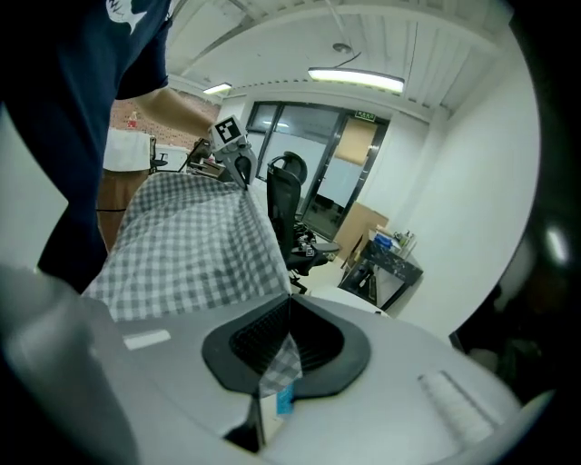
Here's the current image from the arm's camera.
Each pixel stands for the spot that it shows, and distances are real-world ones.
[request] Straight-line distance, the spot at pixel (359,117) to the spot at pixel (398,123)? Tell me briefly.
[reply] approx 0.75 m
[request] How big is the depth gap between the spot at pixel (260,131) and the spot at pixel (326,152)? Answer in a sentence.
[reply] The spot at pixel (260,131) sits 0.70 m further back.
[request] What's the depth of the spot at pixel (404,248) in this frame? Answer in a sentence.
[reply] That's 1.18 m.
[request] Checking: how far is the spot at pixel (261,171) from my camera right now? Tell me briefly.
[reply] About 3.36 m.
